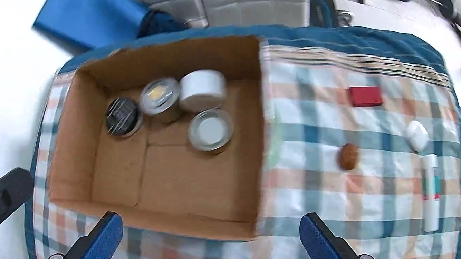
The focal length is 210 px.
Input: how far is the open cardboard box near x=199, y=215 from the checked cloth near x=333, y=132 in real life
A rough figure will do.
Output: around 0.26 meters
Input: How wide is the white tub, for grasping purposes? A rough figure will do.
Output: around 0.07 meters
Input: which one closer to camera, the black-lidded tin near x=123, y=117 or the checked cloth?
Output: the checked cloth
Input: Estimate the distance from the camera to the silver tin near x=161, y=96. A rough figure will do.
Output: around 0.34 meters
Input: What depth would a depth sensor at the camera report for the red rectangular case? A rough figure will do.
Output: around 0.30 meters
